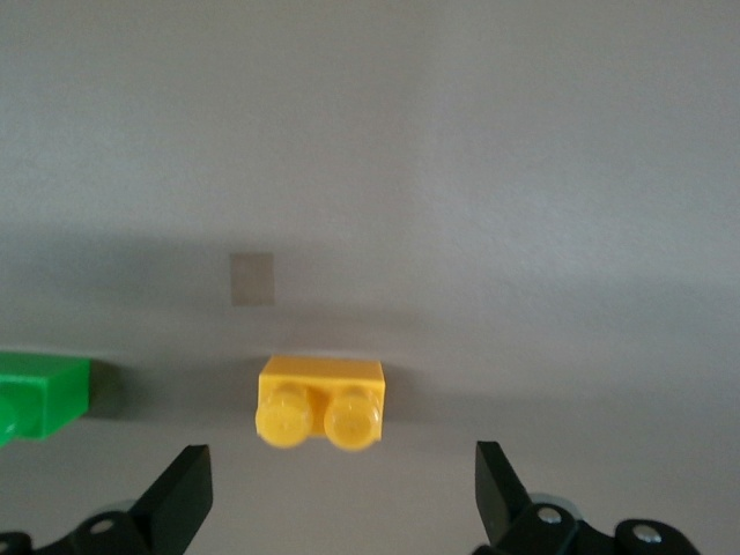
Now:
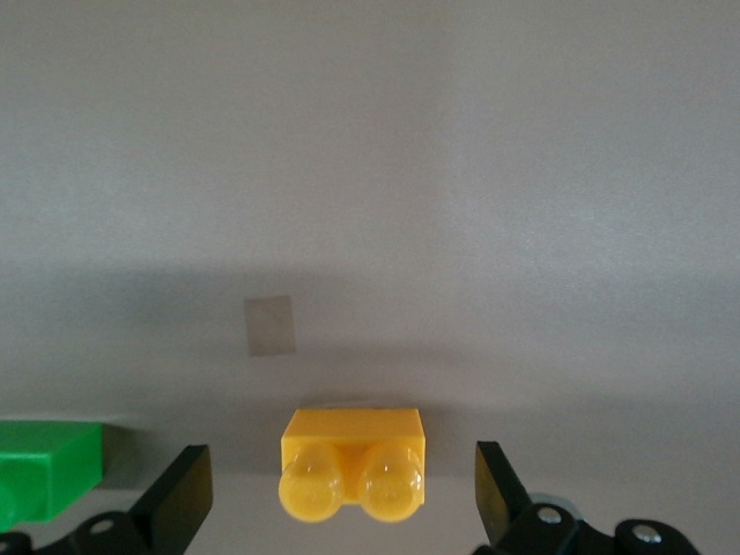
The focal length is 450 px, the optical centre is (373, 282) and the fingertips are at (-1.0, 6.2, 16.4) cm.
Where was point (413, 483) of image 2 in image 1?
[372, 419]
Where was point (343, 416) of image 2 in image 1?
[314, 364]
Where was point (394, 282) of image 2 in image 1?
[368, 248]
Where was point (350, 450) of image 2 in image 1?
[319, 390]
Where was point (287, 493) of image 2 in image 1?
[262, 422]
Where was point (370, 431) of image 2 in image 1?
[337, 376]
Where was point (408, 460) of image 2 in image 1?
[369, 401]
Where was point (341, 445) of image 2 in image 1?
[311, 386]
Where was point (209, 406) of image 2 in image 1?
[192, 348]
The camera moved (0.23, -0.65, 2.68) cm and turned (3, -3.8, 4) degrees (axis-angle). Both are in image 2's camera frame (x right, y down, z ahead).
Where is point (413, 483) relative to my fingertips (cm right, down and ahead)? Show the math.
Match in image 1: (372, 419)
Lens distortion: small
Without the rotation = (372, 419) rotated by (-3, 3.8, -4) degrees = (413, 444)
Parallax in y = 444 − 483 = -39 px
Pixels from centre = 444 − 282 = 162 px
Depth = (focal length × move down − pixels from centre × move ahead) ÷ parallax = (450 × (-0.65) − 162 × 2.68) ÷ (-39) = (-292.5 − 434.16) ÷ (-39) = -726.66 ÷ (-39) = 18.6 cm
Right of the camera = (x − centre x) × depth ÷ focal length = (413 − 373) × 18.6 ÷ 450 = 1.7 cm
Down from the camera = (y − centre y) × depth ÷ focal length = (483 − 282) × 18.6 ÷ 450 = 8.3 cm
From the fingertips = (right, down, depth) − fingertips = (1.7, 8.3, 18.6) − (-1.0, 6.2, 16.4) = (2.7, 2.1, 2.2) cm
Between the fingers? no
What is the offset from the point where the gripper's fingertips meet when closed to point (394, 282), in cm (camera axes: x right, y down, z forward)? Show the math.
Match in image 1: (368, 248)
Lens distortion: small
Without the rotation = (368, 248) rotated by (-3, 3.8, -4) degrees = (396, 271)
Parallax in y = 271 − 282 = -11 px
Pixels from centre = 271 − 282 = -11 px
Depth = (focal length × move down − pixels from centre × move ahead) ÷ parallax = (450 × (-0.65) − (-11) × 2.68) ÷ (-11) = (-292.5 − (-29.48)) ÷ (-11) = -263.02 ÷ (-11) = 23.9 cm
Right of the camera = (x − centre x) × depth ÷ focal length = (394 − 373) × 23.9 ÷ 450 = 1.1 cm
Down from the camera = (y − centre y) × depth ÷ focal length = (282 − 282) × 23.9 ÷ 450 = 0.0 cm
From the fingertips = (right, down, depth) − fingertips = (1.1, 0.0, 23.9) − (-1.0, 6.2, 16.4) = (2.1, -6.2, 7.5) cm
Between the fingers? no
